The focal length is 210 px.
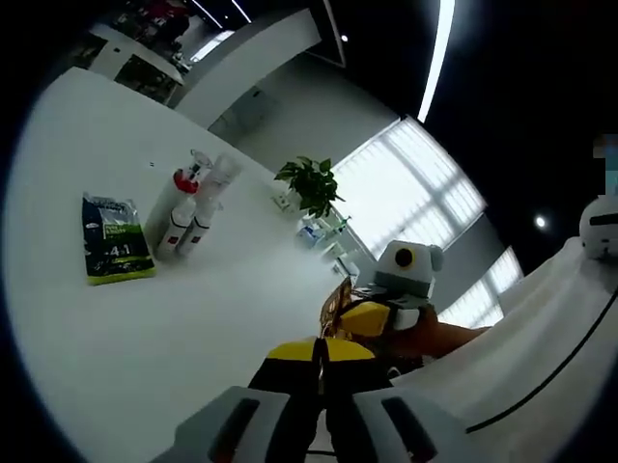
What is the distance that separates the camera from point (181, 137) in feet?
1.85

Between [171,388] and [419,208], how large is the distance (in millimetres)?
2623

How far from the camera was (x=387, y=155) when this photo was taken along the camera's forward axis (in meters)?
2.34

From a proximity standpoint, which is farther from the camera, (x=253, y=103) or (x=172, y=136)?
(x=253, y=103)

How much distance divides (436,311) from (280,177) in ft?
7.75

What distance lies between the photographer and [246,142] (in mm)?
2675

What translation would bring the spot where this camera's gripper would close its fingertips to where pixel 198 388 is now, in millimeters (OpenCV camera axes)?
(-146, 129, 50)

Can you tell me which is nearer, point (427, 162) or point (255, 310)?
point (255, 310)

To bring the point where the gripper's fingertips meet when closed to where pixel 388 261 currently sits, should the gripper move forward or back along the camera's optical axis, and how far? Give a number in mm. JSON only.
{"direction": "forward", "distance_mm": 120}

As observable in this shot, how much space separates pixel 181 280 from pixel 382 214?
236.6 centimetres

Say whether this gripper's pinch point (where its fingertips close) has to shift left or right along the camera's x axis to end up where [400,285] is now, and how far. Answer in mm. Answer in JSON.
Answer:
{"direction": "right", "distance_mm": 103}

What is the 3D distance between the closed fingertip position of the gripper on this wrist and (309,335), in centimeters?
39.6

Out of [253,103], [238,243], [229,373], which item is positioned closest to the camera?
[229,373]

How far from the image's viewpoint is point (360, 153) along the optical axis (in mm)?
2422

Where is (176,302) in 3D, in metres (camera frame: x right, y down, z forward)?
(-0.209, 0.085, 0.239)

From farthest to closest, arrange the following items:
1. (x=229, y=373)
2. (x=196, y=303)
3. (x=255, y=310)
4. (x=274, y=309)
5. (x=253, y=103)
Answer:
(x=253, y=103) > (x=274, y=309) > (x=255, y=310) > (x=196, y=303) > (x=229, y=373)

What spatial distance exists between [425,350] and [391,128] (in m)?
2.82

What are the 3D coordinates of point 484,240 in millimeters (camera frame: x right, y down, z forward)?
(2196, -50, 2033)

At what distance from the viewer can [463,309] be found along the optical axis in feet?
6.88

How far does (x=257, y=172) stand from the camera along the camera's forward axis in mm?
1196

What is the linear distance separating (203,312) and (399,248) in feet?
0.99

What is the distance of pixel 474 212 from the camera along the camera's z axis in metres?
2.08

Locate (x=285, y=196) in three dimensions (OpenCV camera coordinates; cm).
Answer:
(-17.7, -26.3, 108.5)

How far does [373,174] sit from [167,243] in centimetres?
249.8

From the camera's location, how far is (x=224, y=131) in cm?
272.1

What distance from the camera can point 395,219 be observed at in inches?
92.06

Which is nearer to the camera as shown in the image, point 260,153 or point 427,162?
point 427,162
